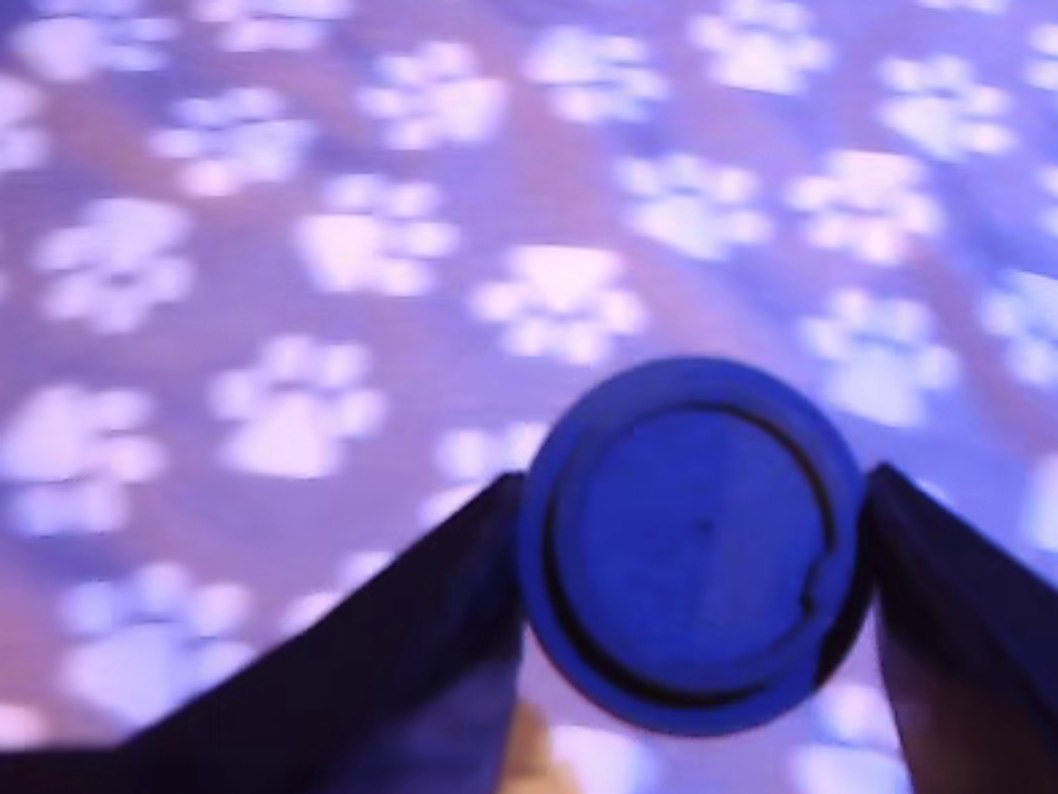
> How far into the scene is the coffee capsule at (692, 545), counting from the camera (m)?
0.117 m, roughly.
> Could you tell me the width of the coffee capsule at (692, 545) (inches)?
It measures about 1.3 in.
